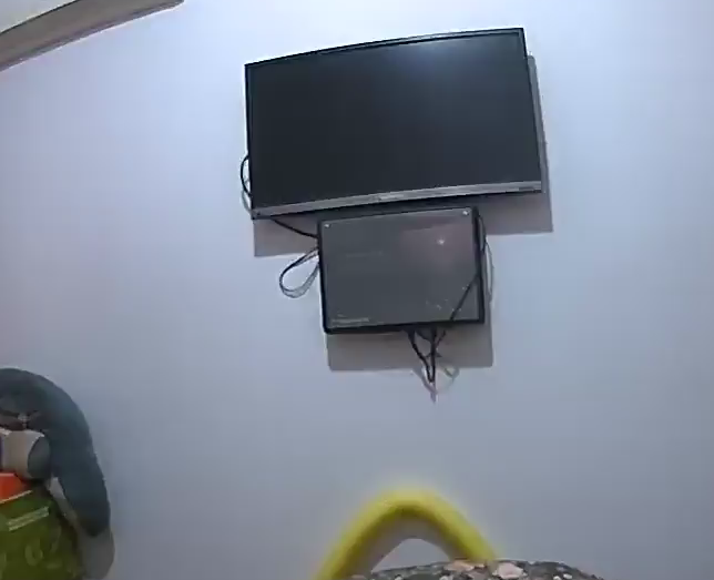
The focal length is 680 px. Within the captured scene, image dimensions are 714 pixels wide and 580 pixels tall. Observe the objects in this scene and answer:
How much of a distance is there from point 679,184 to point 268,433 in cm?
124.6

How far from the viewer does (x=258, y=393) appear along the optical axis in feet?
5.86

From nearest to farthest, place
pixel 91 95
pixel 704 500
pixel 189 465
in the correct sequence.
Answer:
pixel 704 500
pixel 189 465
pixel 91 95

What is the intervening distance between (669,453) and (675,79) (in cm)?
97.7

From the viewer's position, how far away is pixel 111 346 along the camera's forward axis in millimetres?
1889

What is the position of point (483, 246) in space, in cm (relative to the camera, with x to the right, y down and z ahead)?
(30.1, -11.0, 163.9)

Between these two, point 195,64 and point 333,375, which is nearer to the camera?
point 333,375

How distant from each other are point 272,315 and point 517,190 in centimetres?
70.0

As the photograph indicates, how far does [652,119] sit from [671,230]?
29.6cm

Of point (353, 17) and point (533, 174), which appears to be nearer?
point (533, 174)

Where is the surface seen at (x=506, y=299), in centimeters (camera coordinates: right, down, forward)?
(36.4, 1.8, 167.1)

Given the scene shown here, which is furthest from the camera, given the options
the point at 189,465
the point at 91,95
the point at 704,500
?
the point at 91,95

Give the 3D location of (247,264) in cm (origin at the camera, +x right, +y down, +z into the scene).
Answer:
(-28.9, -7.3, 182.3)

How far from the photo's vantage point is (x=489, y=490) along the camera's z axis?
164.4 centimetres

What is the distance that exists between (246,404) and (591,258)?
3.158 ft

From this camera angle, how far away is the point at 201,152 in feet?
6.16

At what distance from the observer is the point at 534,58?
1.70m

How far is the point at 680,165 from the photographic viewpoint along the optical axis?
5.254 ft

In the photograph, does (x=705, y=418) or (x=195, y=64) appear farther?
(x=195, y=64)

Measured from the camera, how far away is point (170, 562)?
1.80m

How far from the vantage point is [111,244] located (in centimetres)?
191.9

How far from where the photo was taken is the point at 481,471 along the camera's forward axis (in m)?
1.65

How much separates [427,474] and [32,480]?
43.56 inches
